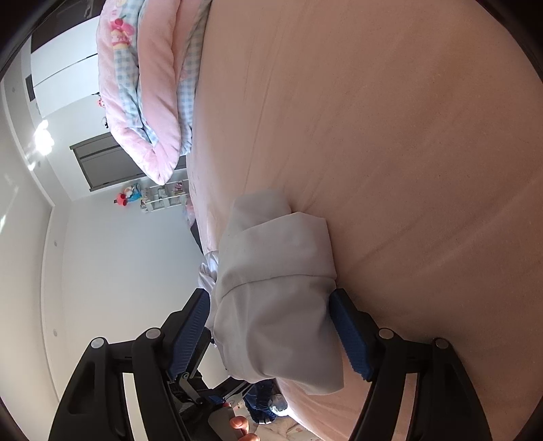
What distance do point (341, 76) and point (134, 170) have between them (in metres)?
3.24

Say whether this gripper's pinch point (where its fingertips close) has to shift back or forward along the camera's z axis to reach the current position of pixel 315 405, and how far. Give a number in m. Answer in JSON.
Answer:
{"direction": "forward", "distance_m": 0.046}

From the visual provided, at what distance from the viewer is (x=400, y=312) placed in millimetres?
78

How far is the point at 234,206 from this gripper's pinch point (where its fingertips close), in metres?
0.07

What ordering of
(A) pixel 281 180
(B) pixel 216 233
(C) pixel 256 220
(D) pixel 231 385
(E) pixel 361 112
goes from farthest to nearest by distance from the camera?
(B) pixel 216 233 > (D) pixel 231 385 > (A) pixel 281 180 > (C) pixel 256 220 > (E) pixel 361 112

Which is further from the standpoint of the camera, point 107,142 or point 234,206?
point 107,142

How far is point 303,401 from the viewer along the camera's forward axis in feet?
0.68

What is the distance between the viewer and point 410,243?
0.232 feet

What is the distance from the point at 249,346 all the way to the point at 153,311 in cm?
227.8

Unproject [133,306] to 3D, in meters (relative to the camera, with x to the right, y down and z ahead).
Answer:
(-1.483, 0.758, 1.816)

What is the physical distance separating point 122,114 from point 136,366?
0.78m

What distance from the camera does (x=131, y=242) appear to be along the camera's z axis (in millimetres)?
2162

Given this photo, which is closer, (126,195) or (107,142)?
(107,142)

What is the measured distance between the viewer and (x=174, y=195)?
2.49m

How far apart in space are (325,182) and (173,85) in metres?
0.64

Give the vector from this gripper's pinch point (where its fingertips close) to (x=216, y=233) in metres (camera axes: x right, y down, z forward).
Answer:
(-0.162, -0.044, 0.469)

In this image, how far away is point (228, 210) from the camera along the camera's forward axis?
1.244 feet

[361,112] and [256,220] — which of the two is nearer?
[361,112]

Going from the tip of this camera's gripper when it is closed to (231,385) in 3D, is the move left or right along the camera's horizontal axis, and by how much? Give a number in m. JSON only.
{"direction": "left", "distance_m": 0.051}

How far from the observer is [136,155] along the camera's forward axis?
2.111 ft

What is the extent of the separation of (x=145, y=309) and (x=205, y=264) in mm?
1986

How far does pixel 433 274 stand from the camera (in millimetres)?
61

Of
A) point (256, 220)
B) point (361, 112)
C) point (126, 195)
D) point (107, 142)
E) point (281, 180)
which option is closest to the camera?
point (361, 112)

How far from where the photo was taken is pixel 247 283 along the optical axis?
117 mm

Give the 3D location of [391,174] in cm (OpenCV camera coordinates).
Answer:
(4.9, -2.5, 7.3)

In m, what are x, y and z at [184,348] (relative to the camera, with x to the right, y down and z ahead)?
(-0.037, 0.048, 0.074)

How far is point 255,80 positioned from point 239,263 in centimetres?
17.6
